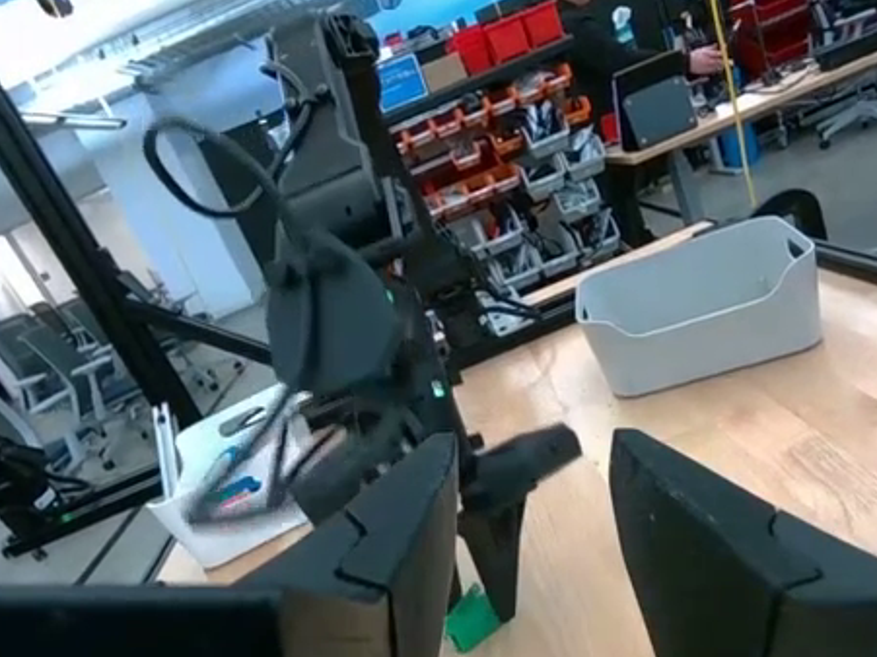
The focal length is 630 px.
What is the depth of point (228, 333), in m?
0.73
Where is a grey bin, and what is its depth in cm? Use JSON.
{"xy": [656, 333], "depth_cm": 51.2}
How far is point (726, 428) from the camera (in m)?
0.46
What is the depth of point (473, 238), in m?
2.38
